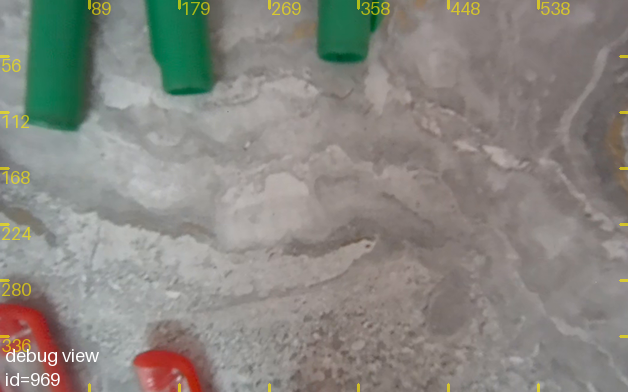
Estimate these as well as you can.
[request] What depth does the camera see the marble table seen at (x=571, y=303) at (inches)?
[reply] It's about 3.7 inches away.
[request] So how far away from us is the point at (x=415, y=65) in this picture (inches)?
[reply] I'd say 3.6 inches.
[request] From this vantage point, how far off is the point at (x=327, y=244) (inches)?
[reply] The depth is 3.8 inches.
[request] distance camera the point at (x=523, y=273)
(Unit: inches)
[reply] Around 3.7 inches.
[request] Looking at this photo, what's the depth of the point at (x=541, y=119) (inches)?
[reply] The point at (x=541, y=119) sits about 3.6 inches away.
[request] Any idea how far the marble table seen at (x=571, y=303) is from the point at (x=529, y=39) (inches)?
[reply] Looks like 2.2 inches.
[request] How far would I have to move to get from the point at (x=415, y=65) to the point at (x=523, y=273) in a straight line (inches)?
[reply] Somewhere around 2.0 inches.
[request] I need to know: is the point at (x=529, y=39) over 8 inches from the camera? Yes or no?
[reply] no
